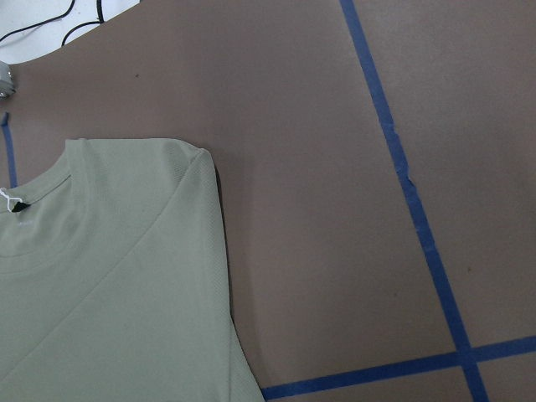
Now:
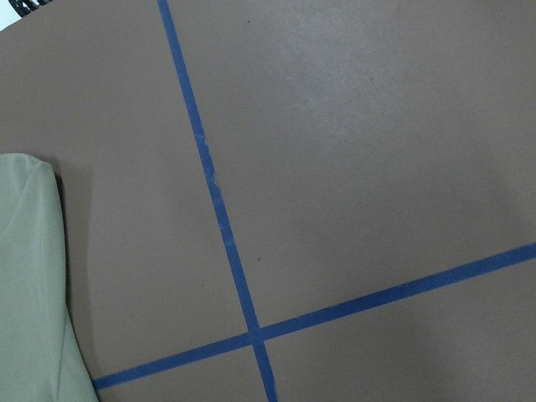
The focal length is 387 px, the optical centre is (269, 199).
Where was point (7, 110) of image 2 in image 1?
[151, 92]
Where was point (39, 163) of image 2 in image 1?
[200, 150]
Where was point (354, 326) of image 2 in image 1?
out of view
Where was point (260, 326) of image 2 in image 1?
[472, 345]
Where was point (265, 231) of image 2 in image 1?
[476, 237]
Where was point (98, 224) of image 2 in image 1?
[263, 218]
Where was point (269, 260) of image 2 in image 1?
[482, 270]
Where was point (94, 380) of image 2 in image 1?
[262, 389]
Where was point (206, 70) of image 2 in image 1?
[394, 50]
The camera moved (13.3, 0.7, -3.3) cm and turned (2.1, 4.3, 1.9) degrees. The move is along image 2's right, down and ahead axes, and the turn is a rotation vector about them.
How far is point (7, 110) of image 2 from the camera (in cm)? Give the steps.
In image 1: (151, 92)
Lens distortion: small
Without the rotation = (151, 92) rotated by (-2.1, -4.3, -1.9) degrees = (116, 109)
Disparity in x = 116 − 7 = 109 px
Pixels from centre = 116 − 269 = -153 px
Depth = (focal length × move right − pixels from centre × move ahead) / disparity = (387 × 13.3 − (-153) × (-3.3)) / 109 = (5147.1 − 504.9) / 109 = 4642.2 / 109 = 42.6 cm
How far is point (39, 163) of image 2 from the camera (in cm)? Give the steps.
In image 1: (200, 150)
Lens distortion: small
Without the rotation = (200, 150) rotated by (-2.1, -4.3, -1.9) degrees = (169, 166)
Disparity in x = 169 − 39 = 130 px
Pixels from centre = 169 − 269 = -100 px
Depth = (focal length × move right − pixels from centre × move ahead) / disparity = (387 × 13.3 − (-100) × (-3.3)) / 130 = (5147.1 − 330) / 130 = 4817.1 / 130 = 37.1 cm
